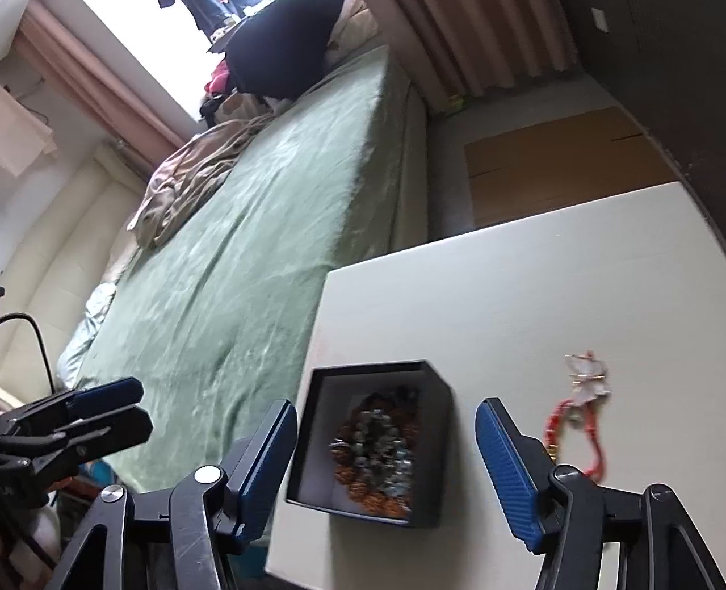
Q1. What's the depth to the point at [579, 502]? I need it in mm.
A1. 56

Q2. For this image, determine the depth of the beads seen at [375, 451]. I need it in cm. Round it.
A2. 25

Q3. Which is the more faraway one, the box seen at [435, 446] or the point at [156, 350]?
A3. point at [156, 350]

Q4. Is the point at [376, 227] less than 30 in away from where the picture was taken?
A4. yep

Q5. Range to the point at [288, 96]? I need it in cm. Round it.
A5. 138

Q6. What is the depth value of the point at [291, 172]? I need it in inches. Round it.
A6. 31

